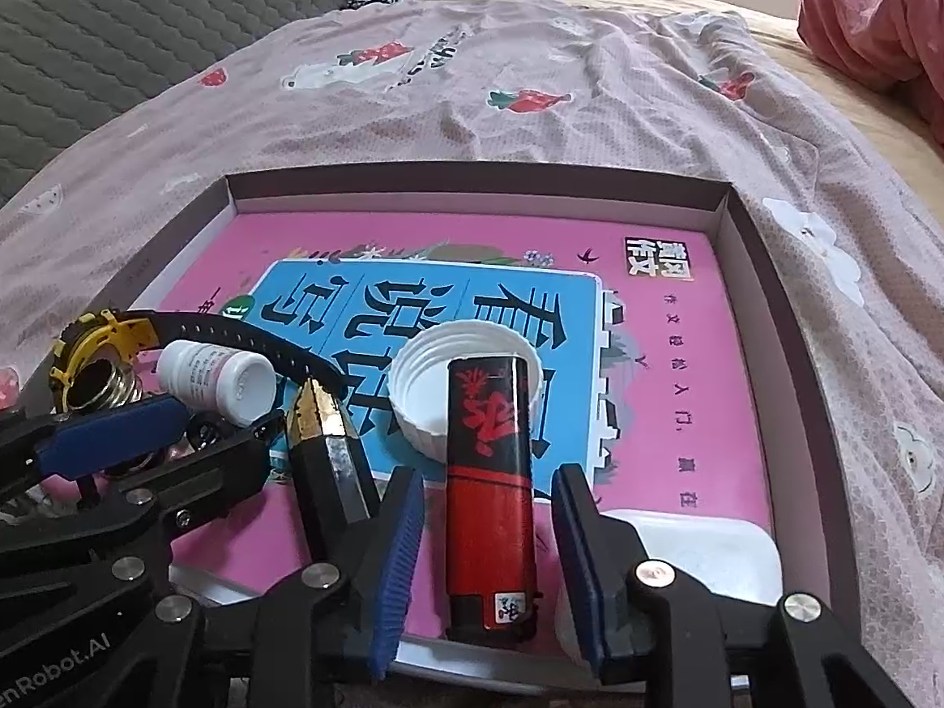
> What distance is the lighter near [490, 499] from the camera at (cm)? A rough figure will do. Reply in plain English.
The estimated depth of the lighter near [490, 499] from the camera is 12cm.
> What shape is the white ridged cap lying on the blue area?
Round, like a shallow cylinder
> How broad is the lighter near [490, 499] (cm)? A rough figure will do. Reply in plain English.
The lighter near [490, 499] is roughly 2cm across.
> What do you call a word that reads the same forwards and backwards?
A palindrome
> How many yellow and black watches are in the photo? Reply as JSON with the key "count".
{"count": 1}
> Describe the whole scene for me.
A shallow box lined with a pink and blue sheet of Chinese print sits on a pale pink patterned bedspread. Several small objects lie inside it, including a watch, a lighter, a white cap and a small white bottle. Black gripper parts with blue pads reach in from the bottom and left of the view.
